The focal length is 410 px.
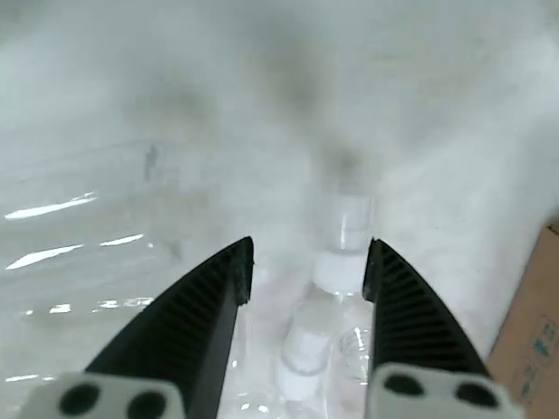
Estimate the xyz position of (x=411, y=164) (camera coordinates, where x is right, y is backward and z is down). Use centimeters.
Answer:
(5.6, -17.2, -1.9)

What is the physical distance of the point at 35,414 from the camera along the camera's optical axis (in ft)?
0.228

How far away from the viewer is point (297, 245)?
0.181m

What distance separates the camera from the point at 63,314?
0.185 meters

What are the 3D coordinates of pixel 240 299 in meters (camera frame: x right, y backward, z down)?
(-0.012, -0.127, 0.028)

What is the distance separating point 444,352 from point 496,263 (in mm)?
130

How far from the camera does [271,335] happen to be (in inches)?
7.72

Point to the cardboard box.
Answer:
(539,309)

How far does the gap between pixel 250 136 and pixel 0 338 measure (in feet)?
0.484

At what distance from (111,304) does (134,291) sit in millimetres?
12

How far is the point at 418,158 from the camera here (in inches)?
6.75

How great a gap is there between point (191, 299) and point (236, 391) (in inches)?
4.87

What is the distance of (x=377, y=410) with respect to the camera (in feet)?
0.234

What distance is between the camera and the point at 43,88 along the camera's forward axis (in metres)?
0.144

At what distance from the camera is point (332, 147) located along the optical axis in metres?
0.166
